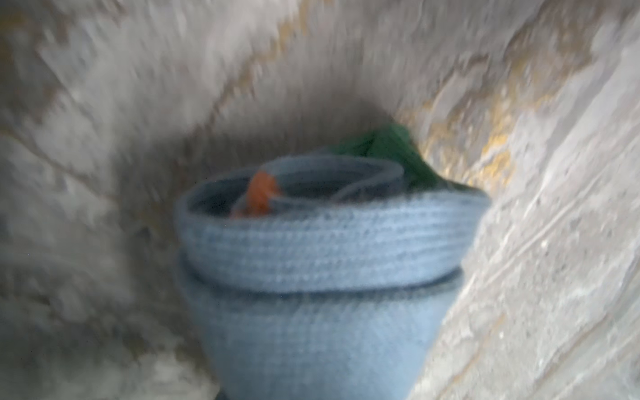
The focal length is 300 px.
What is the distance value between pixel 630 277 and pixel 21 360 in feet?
0.777

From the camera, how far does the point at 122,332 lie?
0.096 meters

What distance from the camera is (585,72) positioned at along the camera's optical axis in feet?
0.306

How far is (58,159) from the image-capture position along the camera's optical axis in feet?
0.242

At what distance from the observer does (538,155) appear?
102 mm

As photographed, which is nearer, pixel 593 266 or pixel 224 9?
pixel 224 9

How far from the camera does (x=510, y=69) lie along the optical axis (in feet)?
0.289

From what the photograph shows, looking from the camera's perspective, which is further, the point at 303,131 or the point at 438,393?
the point at 438,393

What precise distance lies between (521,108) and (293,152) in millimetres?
73

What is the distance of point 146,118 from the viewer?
0.074 meters

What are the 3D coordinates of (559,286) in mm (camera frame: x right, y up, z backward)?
(104, -35, -131)

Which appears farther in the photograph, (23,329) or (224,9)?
(23,329)

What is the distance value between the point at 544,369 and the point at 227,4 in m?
0.199

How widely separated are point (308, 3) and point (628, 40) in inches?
3.99

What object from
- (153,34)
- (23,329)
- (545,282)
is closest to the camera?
(153,34)

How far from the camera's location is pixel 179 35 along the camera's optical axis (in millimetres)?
69

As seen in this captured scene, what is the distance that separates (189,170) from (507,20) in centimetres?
9.5

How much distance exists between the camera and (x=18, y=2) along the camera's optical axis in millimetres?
61

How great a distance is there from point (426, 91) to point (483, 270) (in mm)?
71

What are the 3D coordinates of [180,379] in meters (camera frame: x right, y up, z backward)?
(-0.048, -0.058, -0.108)

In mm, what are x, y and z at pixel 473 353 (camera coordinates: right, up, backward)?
(69, -64, -137)

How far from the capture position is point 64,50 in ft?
0.216

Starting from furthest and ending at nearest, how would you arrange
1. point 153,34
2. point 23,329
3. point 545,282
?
point 545,282, point 23,329, point 153,34
